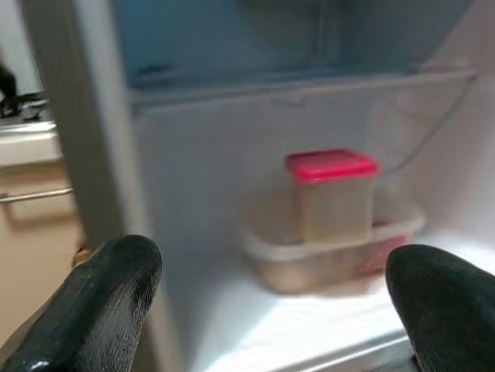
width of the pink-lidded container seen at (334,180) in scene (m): 0.064
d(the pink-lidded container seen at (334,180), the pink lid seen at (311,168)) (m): 0.022
